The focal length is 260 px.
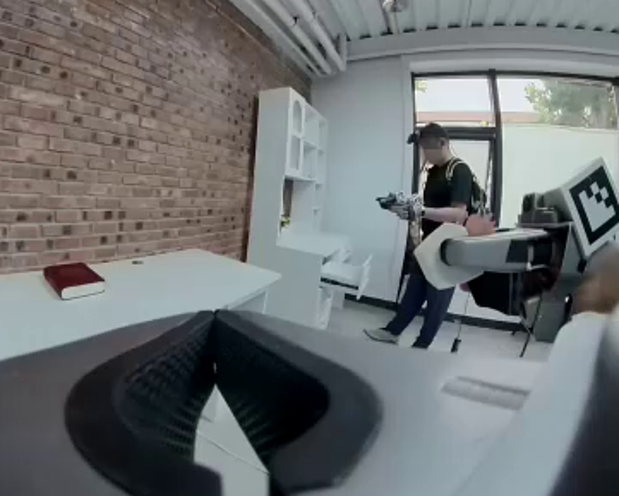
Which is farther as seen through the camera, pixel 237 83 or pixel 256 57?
pixel 256 57

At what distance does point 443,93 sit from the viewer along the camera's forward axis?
108.56 inches

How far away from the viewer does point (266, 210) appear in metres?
1.89

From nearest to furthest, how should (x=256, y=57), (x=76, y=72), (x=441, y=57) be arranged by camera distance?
(x=76, y=72) → (x=256, y=57) → (x=441, y=57)

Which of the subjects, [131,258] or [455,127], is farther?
[455,127]

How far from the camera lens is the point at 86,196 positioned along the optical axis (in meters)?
0.79

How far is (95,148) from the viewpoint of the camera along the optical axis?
0.77 metres

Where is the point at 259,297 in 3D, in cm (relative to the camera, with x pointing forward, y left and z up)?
(129.9, 23.7, -25.2)

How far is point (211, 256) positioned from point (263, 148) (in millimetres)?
917

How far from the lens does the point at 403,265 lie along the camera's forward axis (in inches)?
115.32

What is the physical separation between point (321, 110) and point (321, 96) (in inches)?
7.09

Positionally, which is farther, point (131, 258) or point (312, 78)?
point (312, 78)

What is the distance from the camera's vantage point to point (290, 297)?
1.94m

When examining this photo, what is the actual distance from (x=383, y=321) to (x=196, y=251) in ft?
6.62

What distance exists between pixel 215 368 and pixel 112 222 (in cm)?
119.3

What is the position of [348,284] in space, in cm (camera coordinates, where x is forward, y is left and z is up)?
(182.4, -26.3, -23.9)

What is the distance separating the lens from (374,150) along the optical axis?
2.83m

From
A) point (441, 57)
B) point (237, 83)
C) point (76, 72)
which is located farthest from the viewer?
point (441, 57)

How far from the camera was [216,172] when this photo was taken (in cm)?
156.6

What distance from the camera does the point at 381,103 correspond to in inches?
107.50

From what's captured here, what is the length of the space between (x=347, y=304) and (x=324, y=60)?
8.634 feet

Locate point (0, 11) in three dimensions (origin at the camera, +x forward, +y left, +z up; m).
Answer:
(0.209, 0.992, 0.786)

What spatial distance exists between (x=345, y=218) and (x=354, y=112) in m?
1.22
